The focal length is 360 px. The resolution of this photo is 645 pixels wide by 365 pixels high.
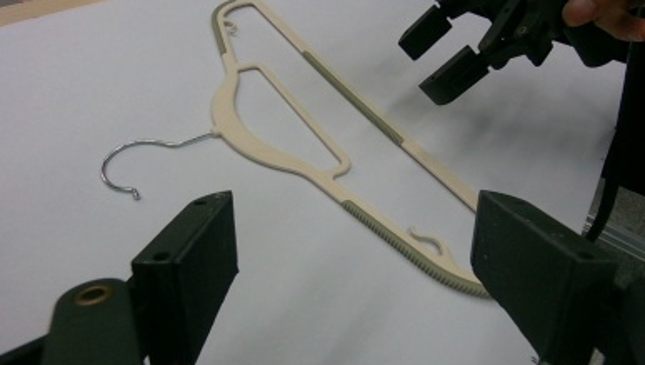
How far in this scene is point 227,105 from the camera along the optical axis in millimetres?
292

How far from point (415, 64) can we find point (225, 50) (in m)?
0.192

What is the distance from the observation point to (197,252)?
0.249 feet

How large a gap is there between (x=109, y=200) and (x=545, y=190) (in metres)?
0.300

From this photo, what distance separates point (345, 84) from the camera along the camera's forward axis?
333 millimetres

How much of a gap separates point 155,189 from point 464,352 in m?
0.202

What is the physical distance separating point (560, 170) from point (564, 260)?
26.0 centimetres

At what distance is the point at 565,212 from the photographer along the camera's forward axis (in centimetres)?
25.2

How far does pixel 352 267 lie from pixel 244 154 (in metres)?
0.112

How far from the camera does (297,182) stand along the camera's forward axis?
24.6 centimetres

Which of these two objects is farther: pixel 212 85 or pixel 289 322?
pixel 212 85

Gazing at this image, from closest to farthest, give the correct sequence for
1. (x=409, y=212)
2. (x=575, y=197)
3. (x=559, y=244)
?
(x=559, y=244) < (x=409, y=212) < (x=575, y=197)

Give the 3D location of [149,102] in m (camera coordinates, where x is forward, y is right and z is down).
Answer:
(0.289, -0.138, -0.063)

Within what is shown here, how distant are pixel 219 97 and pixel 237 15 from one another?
0.531ft

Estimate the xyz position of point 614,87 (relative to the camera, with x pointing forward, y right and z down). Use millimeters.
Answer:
(383, 313, -102)

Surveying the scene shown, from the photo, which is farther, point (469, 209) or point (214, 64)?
point (214, 64)

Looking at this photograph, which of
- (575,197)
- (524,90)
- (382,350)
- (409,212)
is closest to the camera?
(382,350)

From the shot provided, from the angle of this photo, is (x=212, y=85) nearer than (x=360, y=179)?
No

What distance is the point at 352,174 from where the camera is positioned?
0.257 meters

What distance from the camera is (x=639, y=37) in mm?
220

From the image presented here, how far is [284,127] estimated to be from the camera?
28.4 centimetres

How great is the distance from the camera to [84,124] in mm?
265

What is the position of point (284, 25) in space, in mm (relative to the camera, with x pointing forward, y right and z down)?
(399, -42, -172)
